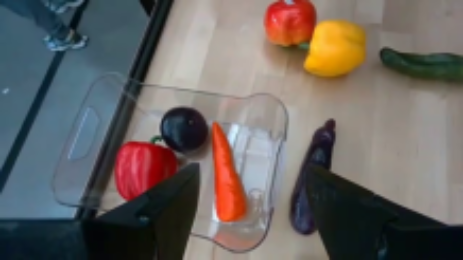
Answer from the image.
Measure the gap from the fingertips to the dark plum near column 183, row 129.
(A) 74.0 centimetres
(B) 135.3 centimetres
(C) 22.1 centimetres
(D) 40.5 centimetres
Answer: (C) 22.1 centimetres
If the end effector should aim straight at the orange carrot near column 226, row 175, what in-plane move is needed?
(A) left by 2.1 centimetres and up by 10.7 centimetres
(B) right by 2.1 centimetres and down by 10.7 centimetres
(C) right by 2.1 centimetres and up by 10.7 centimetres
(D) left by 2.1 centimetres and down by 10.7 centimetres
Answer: (D) left by 2.1 centimetres and down by 10.7 centimetres
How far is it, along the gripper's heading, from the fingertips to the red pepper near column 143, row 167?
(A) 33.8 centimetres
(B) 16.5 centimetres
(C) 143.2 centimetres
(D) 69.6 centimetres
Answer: (B) 16.5 centimetres
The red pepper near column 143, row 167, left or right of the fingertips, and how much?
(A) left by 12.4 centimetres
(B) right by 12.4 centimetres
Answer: (A) left by 12.4 centimetres
